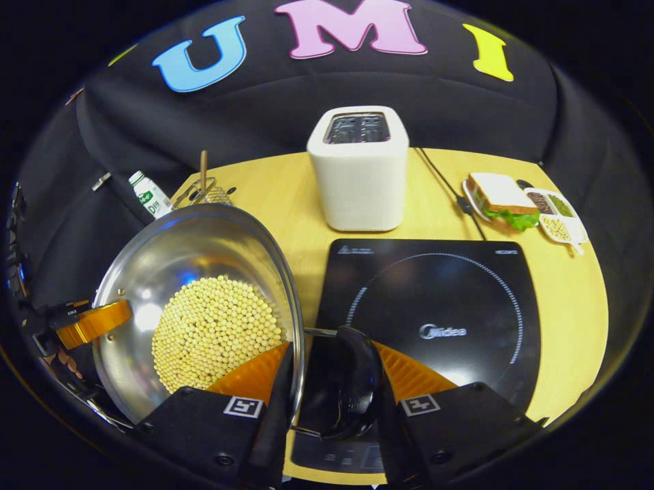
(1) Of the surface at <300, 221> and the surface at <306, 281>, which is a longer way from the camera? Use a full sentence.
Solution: Between the surface at <300, 221> and the surface at <306, 281>, the greater distance from the camera belongs to the surface at <300, 221>.
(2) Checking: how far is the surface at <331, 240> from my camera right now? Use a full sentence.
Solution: In this image, the depth of the surface at <331, 240> is roughly 14.4 inches.
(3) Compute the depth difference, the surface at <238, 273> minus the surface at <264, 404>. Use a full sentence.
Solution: The depth of the surface at <238, 273> exceeds that of the surface at <264, 404> by 5.7 inches.
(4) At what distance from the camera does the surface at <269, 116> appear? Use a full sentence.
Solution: The camera sees the surface at <269, 116> at a depth of 22.5 inches.
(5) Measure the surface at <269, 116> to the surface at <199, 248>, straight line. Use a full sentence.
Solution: The distance from the surface at <269, 116> to the surface at <199, 248> is 23.3 inches.
